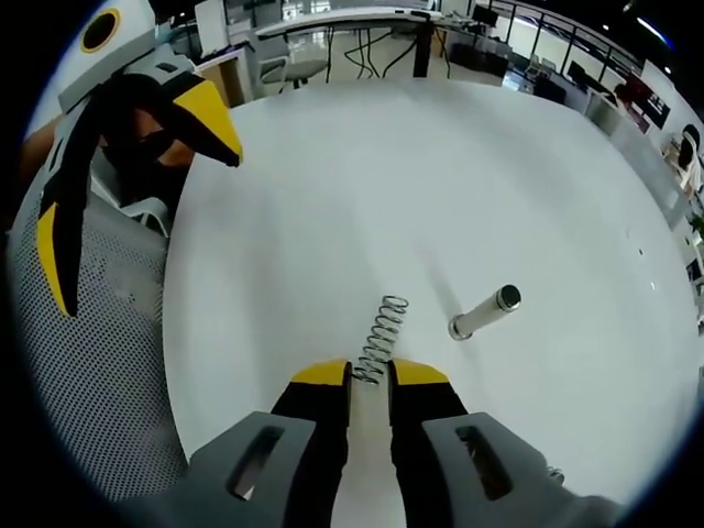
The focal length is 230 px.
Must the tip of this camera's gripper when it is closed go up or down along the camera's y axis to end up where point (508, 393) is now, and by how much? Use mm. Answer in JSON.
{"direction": "down", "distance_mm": 22}

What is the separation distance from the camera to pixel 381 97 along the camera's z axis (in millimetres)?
286

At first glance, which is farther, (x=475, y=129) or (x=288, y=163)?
(x=475, y=129)

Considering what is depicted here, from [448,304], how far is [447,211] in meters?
0.076

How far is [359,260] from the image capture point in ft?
0.498

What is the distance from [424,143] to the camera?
220mm

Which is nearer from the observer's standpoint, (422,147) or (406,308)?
(406,308)

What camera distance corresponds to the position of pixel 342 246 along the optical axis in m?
0.157

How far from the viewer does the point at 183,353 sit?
0.116m

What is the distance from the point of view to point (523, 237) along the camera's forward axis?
0.530ft

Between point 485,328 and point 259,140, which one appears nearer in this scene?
point 485,328

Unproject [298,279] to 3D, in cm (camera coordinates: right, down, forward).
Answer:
(-4.0, 1.4, 14.5)

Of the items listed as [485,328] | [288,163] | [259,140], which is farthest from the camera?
[259,140]

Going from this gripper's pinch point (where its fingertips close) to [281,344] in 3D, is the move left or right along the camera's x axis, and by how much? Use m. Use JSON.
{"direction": "left", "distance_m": 0.051}

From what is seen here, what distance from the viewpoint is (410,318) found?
0.435 feet

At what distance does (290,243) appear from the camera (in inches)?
6.25

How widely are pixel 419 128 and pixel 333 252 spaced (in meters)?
0.191

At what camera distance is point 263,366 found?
0.117m

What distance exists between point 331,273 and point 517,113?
1.477 ft

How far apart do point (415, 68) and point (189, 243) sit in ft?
1.942

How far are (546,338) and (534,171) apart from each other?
20.1 centimetres

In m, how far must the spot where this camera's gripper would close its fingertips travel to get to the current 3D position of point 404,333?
0.028

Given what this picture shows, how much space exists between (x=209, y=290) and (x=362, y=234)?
0.389ft

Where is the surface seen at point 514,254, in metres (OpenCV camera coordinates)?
(0.119, -0.003, 0.153)

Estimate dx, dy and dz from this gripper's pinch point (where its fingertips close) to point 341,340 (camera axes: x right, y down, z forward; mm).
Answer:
(-15, -15, 1)

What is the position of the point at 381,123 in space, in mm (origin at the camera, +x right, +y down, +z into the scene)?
(24, -158, 240)

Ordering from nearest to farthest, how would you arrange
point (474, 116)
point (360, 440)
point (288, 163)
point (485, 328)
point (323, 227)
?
point (360, 440)
point (485, 328)
point (323, 227)
point (288, 163)
point (474, 116)
